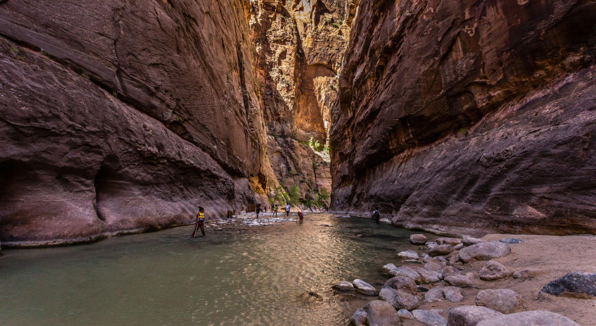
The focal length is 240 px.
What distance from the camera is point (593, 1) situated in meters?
8.77

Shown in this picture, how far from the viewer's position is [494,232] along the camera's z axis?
8.91 metres

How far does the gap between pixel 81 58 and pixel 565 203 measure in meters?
19.3

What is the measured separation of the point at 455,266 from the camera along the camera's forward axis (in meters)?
5.63

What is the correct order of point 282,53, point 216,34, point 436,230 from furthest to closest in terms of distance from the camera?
point 282,53, point 216,34, point 436,230

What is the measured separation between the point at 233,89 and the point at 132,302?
2691 centimetres

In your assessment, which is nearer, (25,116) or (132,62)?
(25,116)

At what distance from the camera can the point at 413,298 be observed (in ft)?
12.3

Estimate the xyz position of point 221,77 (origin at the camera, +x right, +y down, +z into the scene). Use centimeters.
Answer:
(-778, -870, 2412)

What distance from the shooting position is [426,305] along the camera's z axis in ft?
12.4

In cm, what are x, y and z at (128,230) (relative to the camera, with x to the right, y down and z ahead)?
(-779, 310, 1082)

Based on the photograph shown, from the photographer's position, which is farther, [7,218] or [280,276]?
[7,218]

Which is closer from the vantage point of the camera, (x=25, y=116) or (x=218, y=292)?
(x=218, y=292)

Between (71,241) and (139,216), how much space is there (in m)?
3.51

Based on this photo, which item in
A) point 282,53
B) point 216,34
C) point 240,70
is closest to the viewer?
point 216,34

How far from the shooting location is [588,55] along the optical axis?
882 centimetres

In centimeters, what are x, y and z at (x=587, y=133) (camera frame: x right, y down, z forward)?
(914, -94, 745)

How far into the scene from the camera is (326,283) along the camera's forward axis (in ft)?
16.6

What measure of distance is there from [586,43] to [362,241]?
1150cm

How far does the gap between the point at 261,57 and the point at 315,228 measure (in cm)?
7092

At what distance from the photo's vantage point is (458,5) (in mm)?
13695

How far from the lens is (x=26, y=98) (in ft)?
26.7

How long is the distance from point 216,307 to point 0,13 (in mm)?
13118
